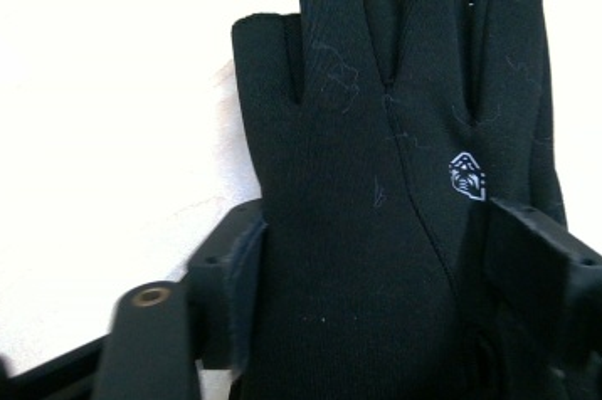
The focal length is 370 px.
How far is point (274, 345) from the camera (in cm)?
8.3
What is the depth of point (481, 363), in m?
0.086
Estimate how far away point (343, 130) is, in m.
0.098
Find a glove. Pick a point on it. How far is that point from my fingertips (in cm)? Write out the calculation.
Where the fingertips would meet: at (379, 226), depth ≈ 11.4 cm
Glove: at (396, 88), depth ≈ 10.7 cm
Ahead = object depth - fingertip depth = 10.7 - 11.4 = -0.7 cm
Right of the fingertips ≈ 0.4 cm
Down from the fingertips ≈ -4.1 cm
Total distance = √(ahead² + right² + down²) = √((-0.7)² + 0.4² + (-4.1)²) = 4.2 cm
